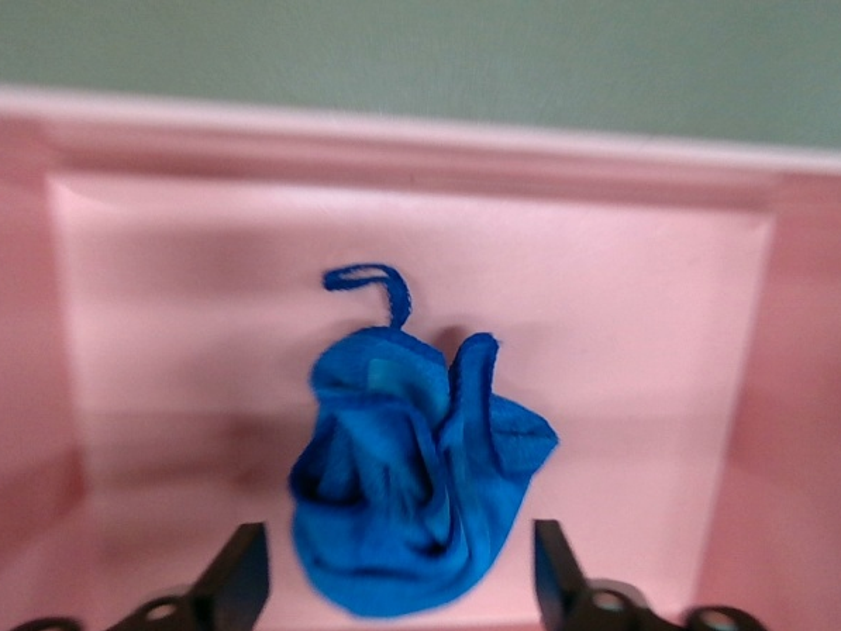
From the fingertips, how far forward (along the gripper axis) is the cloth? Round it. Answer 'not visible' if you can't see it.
4 cm
